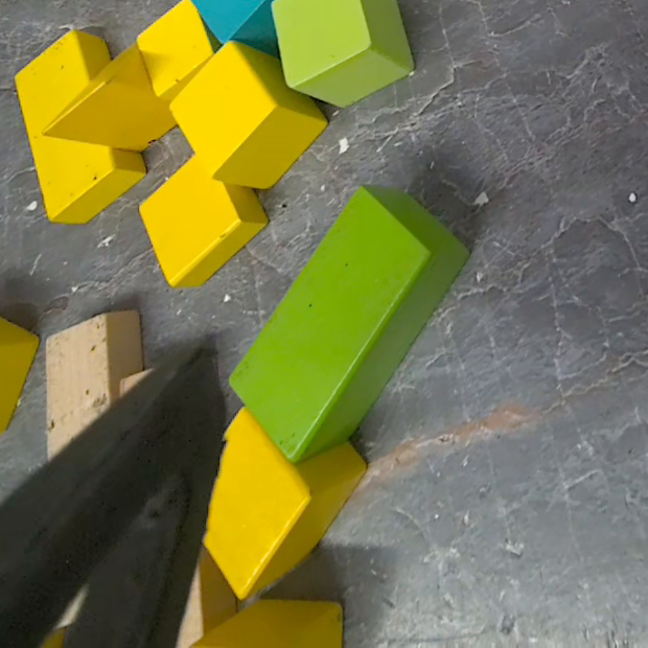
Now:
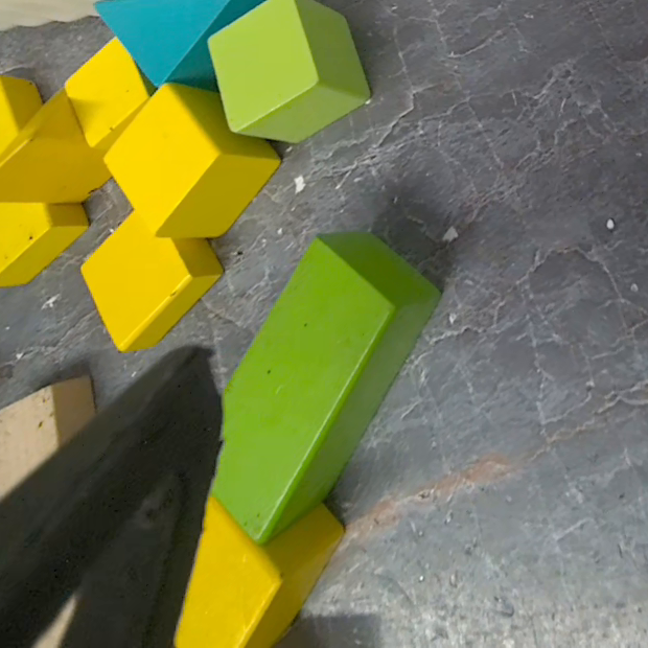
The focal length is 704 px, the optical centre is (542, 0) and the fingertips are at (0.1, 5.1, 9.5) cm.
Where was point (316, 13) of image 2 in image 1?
out of view
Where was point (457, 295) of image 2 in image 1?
[484, 255]
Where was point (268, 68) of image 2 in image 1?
[325, 31]
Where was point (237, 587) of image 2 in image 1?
[269, 500]
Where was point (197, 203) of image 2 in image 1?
[252, 150]
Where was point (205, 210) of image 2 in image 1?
[258, 159]
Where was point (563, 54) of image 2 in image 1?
[596, 39]
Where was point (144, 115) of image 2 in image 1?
[208, 69]
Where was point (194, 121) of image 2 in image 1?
[254, 76]
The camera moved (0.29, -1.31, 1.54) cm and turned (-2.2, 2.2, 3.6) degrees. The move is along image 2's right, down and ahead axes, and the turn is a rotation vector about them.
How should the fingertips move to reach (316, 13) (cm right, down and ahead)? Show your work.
Match in image 1: out of view, so can't triangulate
Depth by eye ~ 21.1 cm
Right of the camera = (x - centre x) * depth / focal length = (316 - 542) * 21.1 / 704 = -6.8 cm
Down from the camera = (y - centre y) * depth / focal length = (13 - 0) * 21.1 / 704 = 0.4 cm
From the fingertips = (right, down, depth) - fingertips = (-6.8, 0.4, 21.1) - (0.1, 5.1, 9.5) = (-6.9, -4.7, 11.6) cm
Between the fingers? no
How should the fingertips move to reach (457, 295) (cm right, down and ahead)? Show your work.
Match in image 1: (484, 255)
Lens distortion: small
Corrected for the turn = (484, 255) rotated by (2.2, -2.2, -3.6) degrees = (473, 230)
Parallax in y = 230 - 295 = -65 px
Pixels from centre = 230 - 0 = 230 px
Depth = (focal length * move down - pixels from centre * move ahead) / parallax = (704 * (-1.31) - 230 * 1.54) / (-65) = (-922.24 - 354.2) / (-65) = -1276.44 / (-65) = 19.6 cm
Right of the camera ~ -2.4 cm
Down from the camera ~ 7.7 cm
From the fingertips = (right, down, depth) - fingertips = (-2.4, 7.7, 19.6) - (0.1, 5.1, 9.5) = (-2.5, 2.6, 10.1) cm
Between the fingers? no
